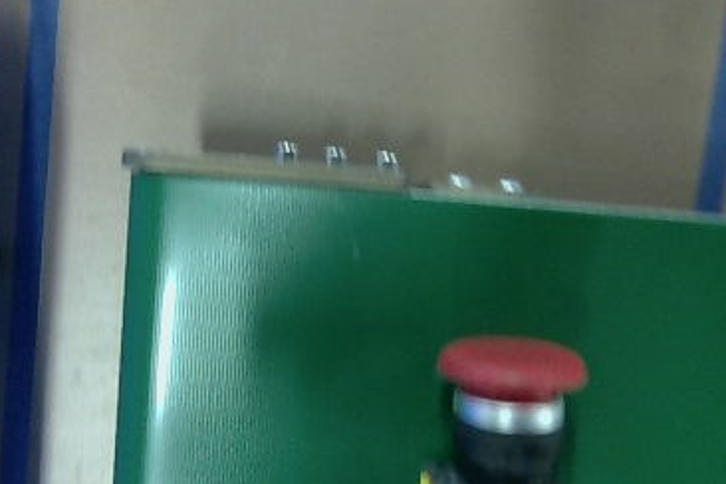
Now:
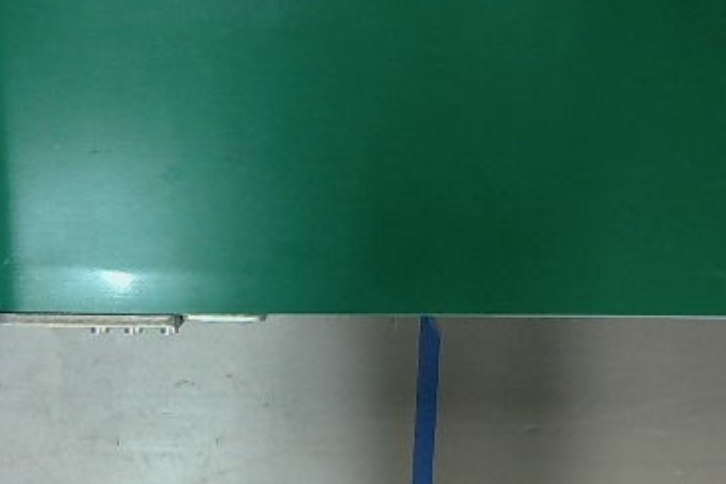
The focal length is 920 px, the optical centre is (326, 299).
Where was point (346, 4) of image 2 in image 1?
[622, 314]
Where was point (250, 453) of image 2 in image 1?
out of view
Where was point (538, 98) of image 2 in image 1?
out of view
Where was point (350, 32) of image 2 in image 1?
[623, 349]
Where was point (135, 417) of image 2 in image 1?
out of view
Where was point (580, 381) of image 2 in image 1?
out of view
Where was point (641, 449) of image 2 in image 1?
out of view
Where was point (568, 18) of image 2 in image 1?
out of view
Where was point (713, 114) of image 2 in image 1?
out of view
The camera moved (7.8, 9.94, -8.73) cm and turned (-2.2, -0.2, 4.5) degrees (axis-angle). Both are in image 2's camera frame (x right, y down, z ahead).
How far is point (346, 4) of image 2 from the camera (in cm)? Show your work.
In image 1: (622, 314)
Lens distortion: small
Corrected for the turn = (622, 314) rotated by (2.2, 0.2, -4.5) degrees = (625, 255)
Disparity in x = 625 - 346 = 279 px
Pixels from centre = 625 - 326 = 299 px
Depth = (focal length * move right - pixels from centre * move ahead) / disparity = (920 * 7.8 - 299 * (-8.73)) / 279 = (7176 - (-2610.27)) / 279 = 9786.27 / 279 = 35.1 cm
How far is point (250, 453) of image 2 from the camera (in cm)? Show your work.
In image 1: out of view, so can't triangulate
Depth by eye: about 45.1 cm
